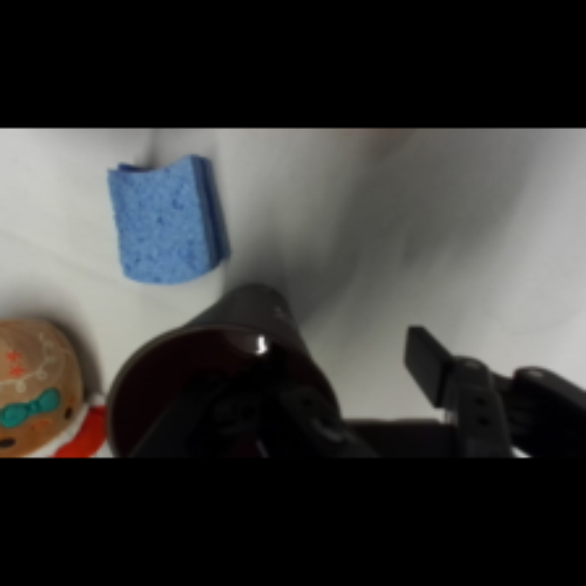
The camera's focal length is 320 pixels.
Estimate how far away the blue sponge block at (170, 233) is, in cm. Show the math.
Physical size ≈ 6.9 cm
Edges: (160, 167), (179, 283)
Size in the image = √((179 − 160)² + (283 − 167)²) = 118 px
Distance from the camera = focal length × physical size ÷ size in the image = 320 × 6.9 ÷ 118 = 18.7 cm
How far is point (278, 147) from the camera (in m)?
0.21
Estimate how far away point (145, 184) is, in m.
0.19
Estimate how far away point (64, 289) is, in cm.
25.3
